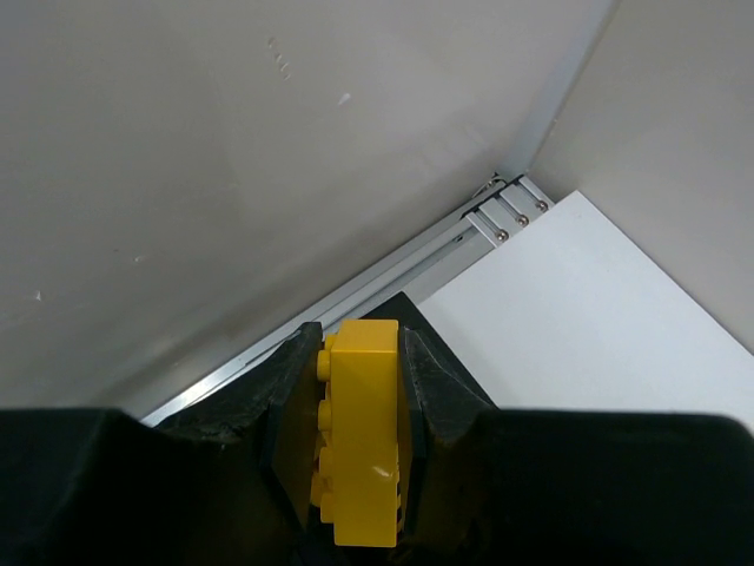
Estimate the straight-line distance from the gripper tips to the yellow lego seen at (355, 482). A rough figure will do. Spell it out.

four centimetres

